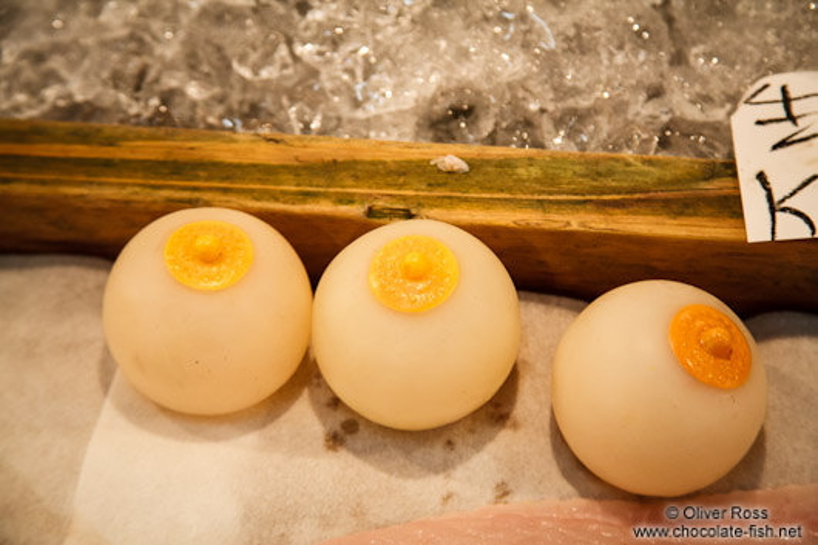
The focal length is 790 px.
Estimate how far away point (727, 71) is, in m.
0.333
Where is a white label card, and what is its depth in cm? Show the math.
Pixel: (778, 156)
Edge pixels: (777, 240), (780, 74)
Size in the image = sqrt((780 - 777)^2 + (240 - 74)^2) = 166 px
Physical size: about 5.9 cm
Depth = focal length * physical size / size in the image = 790 * 5.9 / 166 = 28.1 cm
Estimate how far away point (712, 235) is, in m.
0.274
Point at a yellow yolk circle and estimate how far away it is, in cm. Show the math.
Pixel: (209, 255)
Edge pixels: (165, 255), (252, 253)
Size in the image = sqrt((252 - 165)^2 + (255 - 253)^2) = 87 px
Physical size: about 2.8 cm
Depth = focal length * physical size / size in the image = 790 * 2.8 / 87 = 25.4 cm
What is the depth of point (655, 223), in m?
0.278
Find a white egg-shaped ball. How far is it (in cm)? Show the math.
Pixel: (650, 396)
Edge pixels: (582, 312), (719, 477)
Size in the image = sqrt((719 - 582)^2 + (477 - 312)^2) = 214 px
Physical size: about 6.6 cm
Depth = focal length * physical size / size in the image = 790 * 6.6 / 214 = 24.4 cm
